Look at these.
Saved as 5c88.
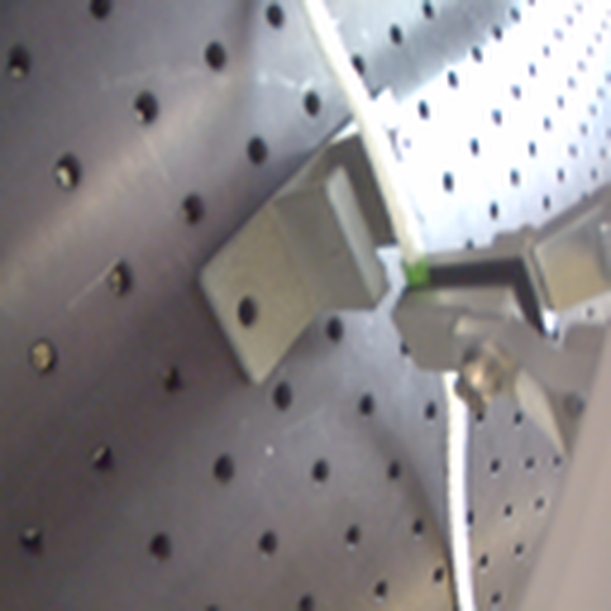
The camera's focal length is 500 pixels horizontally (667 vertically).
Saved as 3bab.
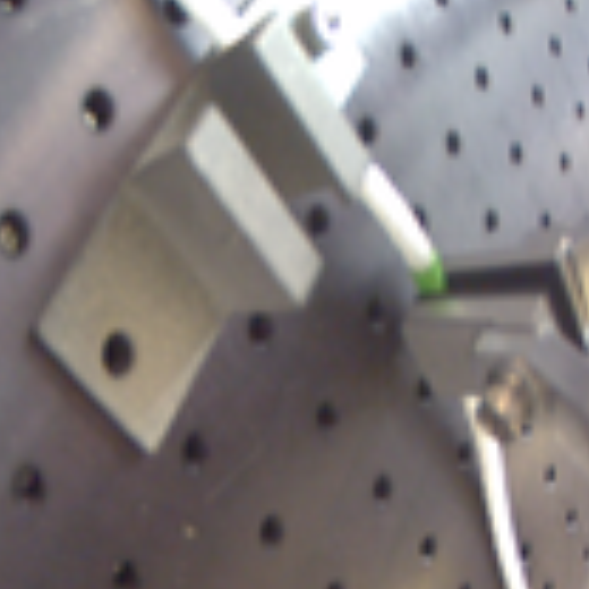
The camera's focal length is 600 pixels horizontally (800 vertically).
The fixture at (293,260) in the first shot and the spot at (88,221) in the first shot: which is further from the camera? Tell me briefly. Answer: the fixture at (293,260) in the first shot
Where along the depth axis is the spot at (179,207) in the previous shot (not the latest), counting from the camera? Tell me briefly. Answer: Around 13.5 cm.
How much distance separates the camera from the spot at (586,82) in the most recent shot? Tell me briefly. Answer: Depth: 23.4 cm.
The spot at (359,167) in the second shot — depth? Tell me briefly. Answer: I'd estimate 11.4 cm.
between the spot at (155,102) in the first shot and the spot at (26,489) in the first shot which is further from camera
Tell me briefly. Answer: The spot at (155,102) in the first shot is farther.
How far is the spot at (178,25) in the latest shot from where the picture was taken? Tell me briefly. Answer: I'd estimate 13.2 cm.
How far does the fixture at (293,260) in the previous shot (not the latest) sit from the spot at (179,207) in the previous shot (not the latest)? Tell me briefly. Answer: 3.8 cm or so.
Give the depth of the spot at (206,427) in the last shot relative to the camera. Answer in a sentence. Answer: The camera is 12.7 cm from the spot at (206,427) in the last shot.
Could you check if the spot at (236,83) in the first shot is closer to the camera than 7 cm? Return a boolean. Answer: False
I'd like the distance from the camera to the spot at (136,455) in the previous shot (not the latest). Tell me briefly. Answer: It's about 12.8 cm away.
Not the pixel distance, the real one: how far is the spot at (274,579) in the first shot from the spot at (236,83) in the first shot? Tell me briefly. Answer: The distance is about 11.9 cm.
